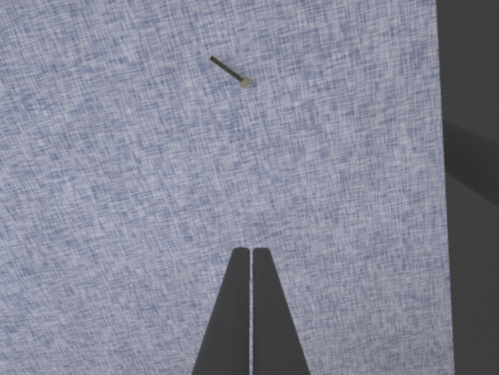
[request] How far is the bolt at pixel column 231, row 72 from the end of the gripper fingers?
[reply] About 29.0 cm
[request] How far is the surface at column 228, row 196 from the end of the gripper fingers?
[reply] About 31.4 cm
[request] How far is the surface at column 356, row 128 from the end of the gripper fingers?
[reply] About 31.9 cm
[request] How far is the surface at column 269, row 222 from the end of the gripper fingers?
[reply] About 32.8 cm
